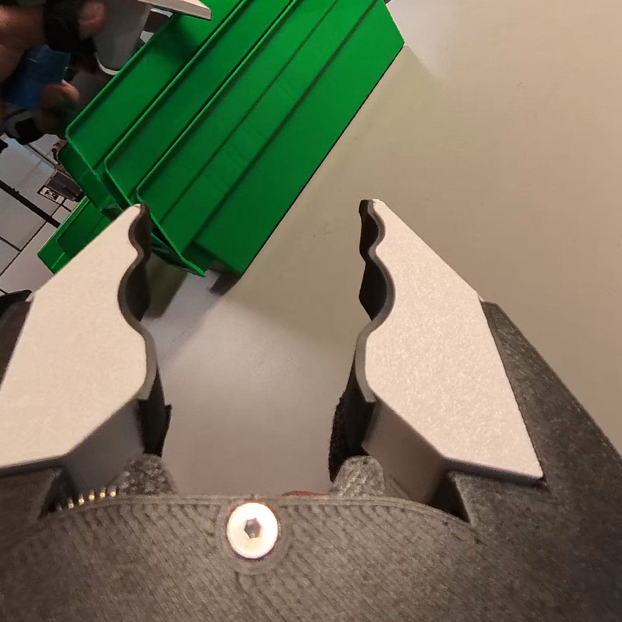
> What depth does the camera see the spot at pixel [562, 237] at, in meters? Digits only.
0.166
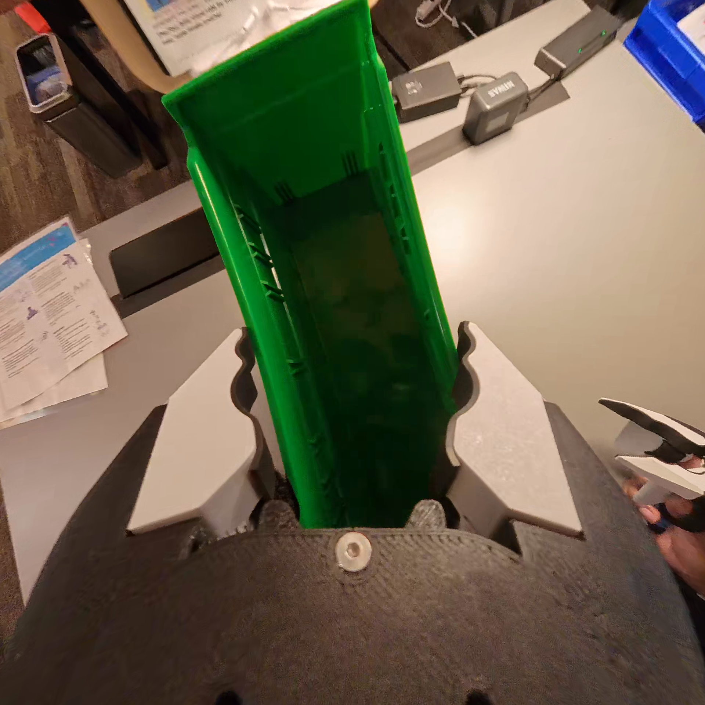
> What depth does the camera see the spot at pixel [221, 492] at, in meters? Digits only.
0.063
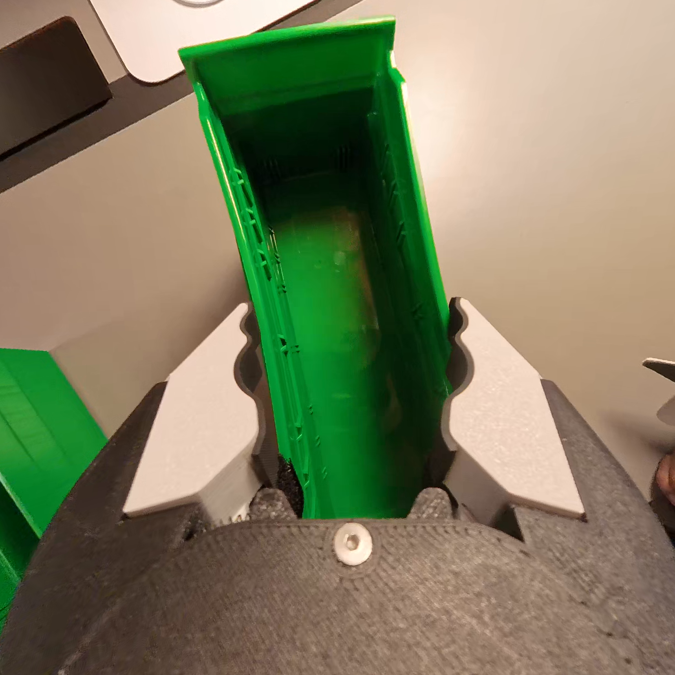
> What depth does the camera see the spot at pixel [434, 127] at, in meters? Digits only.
0.304
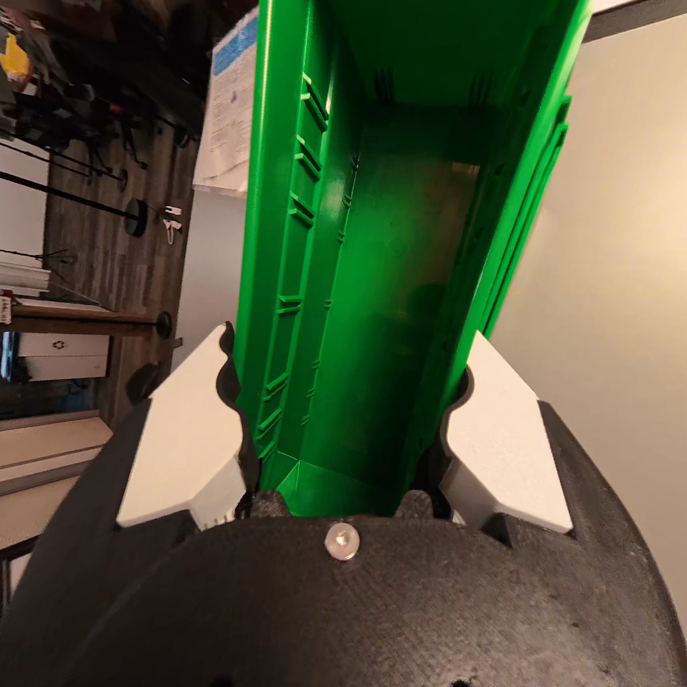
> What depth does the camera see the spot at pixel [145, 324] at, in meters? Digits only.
2.645
